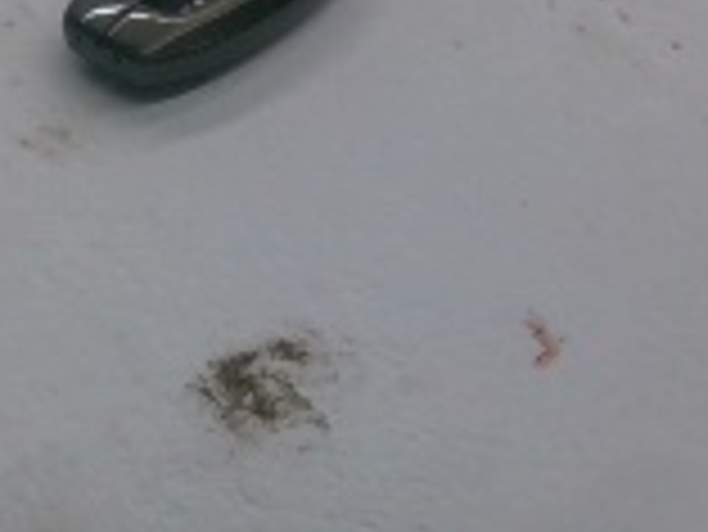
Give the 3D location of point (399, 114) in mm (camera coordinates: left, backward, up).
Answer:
(-10, -228, 35)

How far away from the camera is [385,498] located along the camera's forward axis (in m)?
0.16

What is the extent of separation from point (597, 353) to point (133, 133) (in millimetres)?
106

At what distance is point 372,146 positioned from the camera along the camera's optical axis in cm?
21.9

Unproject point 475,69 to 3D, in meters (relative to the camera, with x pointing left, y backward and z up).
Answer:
(-0.030, -0.245, 0.049)

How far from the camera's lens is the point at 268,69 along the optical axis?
23.1 cm

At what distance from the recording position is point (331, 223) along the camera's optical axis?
0.659 feet

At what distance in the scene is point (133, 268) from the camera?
18.4 centimetres

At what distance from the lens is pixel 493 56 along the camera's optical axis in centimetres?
25.0

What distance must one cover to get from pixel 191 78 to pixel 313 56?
3.2 cm

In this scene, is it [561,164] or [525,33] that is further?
[525,33]

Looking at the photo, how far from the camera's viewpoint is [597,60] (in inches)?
10.12

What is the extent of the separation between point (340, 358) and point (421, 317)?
20 mm

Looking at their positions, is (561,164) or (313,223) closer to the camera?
(313,223)

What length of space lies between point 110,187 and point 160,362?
0.04 m

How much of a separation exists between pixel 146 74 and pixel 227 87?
0.073 feet

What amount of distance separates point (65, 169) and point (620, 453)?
12.1 cm

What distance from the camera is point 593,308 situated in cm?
19.8

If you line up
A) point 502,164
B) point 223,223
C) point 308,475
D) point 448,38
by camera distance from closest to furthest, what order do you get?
point 308,475 < point 223,223 < point 502,164 < point 448,38

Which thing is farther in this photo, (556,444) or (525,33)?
(525,33)

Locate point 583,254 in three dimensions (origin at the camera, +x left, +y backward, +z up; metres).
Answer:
(-0.048, -0.207, 0.002)

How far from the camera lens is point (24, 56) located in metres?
0.22

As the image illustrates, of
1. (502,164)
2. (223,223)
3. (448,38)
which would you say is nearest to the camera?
(223,223)
